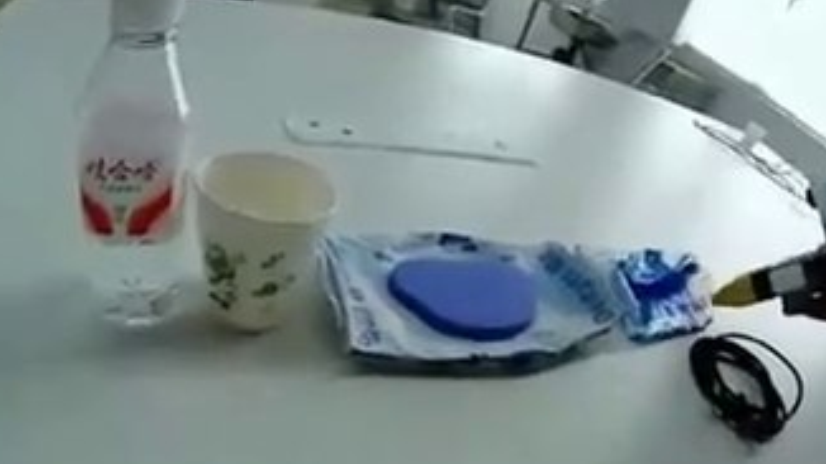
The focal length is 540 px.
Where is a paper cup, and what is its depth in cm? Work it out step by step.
Position in the image: (262, 199)
Endpoints: (264, 153), (264, 328)
Size in the image = 328 - 153 = 175 px
Physical size ~ 9.5 cm
Depth = focal length * physical size / size in the image = 540 * 9.5 / 175 = 29.3 cm
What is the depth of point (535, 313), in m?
0.371
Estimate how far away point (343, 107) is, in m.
0.560
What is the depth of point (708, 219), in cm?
71.5
